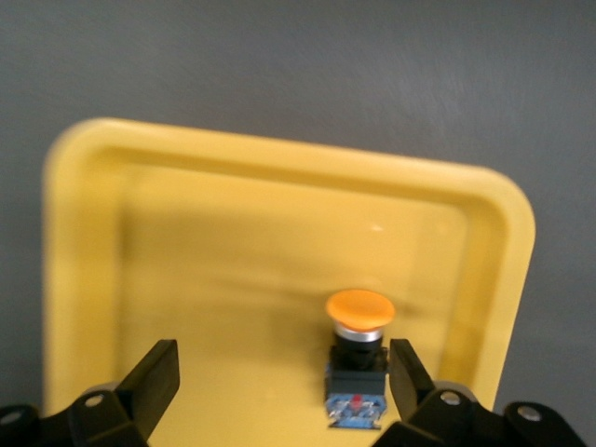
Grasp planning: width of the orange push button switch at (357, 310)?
About 3.7 cm
